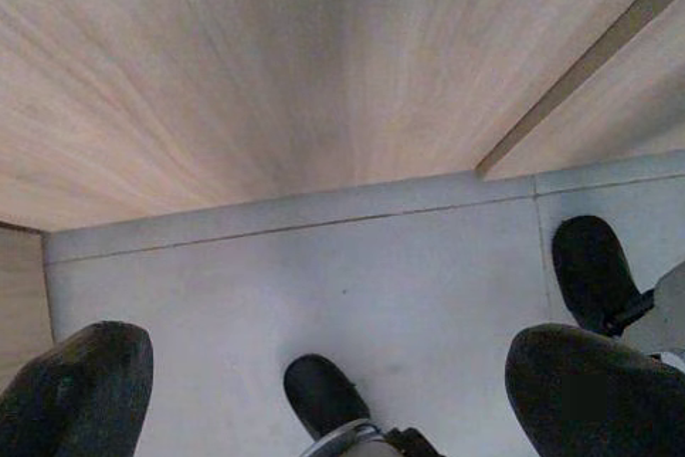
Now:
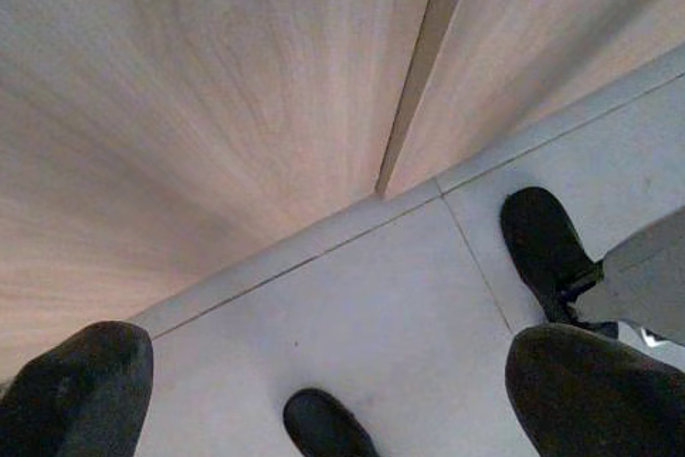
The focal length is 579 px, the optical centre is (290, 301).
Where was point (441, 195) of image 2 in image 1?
[534, 195]
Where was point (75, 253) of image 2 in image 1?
[219, 95]
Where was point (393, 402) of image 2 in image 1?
[417, 378]
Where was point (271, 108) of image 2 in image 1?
[489, 0]
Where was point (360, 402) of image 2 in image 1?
[386, 368]
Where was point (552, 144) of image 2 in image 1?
[658, 181]
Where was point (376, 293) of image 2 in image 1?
[438, 268]
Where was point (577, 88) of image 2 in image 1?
out of view
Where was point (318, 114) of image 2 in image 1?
[513, 34]
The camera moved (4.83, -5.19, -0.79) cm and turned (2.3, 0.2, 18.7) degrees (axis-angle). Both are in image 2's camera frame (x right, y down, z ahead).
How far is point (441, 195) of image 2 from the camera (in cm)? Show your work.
Match in image 1: (534, 195)
Lens distortion: small
Corrected for the turn = (534, 195) rotated by (-2.3, -0.2, -18.7) degrees = (487, 147)
Shift in y = 147 - 195 = -48 px
Pixels from centre = 147 - 301 = -154 px
Depth = (focal length * move down - pixels from centre * move ahead) / shift = (579 * (-5.19) - (-154) * (-0.79)) / (-48) = (-3005.01 - 121.66) / (-48) = -3126.67 / (-48) = 65.1 cm
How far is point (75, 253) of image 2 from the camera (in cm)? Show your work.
Match in image 1: (219, 95)
Lens distortion: small
Corrected for the turn = (219, 95) rotated by (-2.3, -0.2, -18.7) degrees = (160, 154)
Shift in y = 154 - 253 = -99 px
Pixels from centre = 154 - 301 = -147 px
Depth = (focal length * move down - pixels from centre * move ahead) / shift = (579 * (-5.19) - (-147) * (-0.79)) / (-99) = (-3005.01 - 116.13) / (-99) = -3121.14 / (-99) = 31.5 cm
